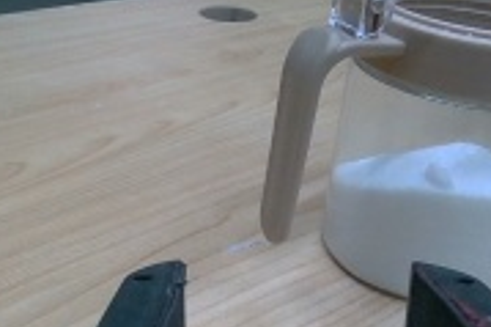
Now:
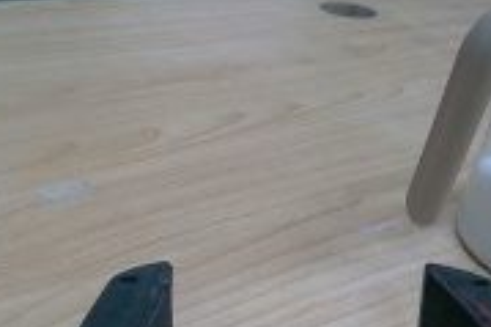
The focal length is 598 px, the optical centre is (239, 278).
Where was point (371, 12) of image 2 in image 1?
[252, 15]
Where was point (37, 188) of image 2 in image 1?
out of view
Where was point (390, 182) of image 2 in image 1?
[261, 194]
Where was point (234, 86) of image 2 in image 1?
[106, 107]
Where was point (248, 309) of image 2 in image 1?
out of view
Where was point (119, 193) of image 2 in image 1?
out of view
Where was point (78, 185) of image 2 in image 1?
out of view
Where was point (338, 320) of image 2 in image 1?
out of view
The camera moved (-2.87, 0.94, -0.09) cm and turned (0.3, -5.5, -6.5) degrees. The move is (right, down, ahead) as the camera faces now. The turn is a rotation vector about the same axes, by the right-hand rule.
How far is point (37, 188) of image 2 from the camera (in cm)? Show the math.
In image 1: out of view, so can't triangulate
Depth ≈ 24.0 cm
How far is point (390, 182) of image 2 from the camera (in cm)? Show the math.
In image 1: (261, 194)
Lens distortion: small
With the camera's turn undone = (261, 194) rotated by (-0.3, 5.5, 6.5) degrees = (328, 203)
Shift in x = 328 - 390 = -62 px
Pixels from centre = 328 - 239 = 89 px
Depth = (focal length * move right - pixels from centre * move ahead) / shift = (598 * (-2.87) - 89 * (-0.09)) / (-62) = (-1716.26 - (-8.01)) / (-62) = -1708.25 / (-62) = 27.6 cm
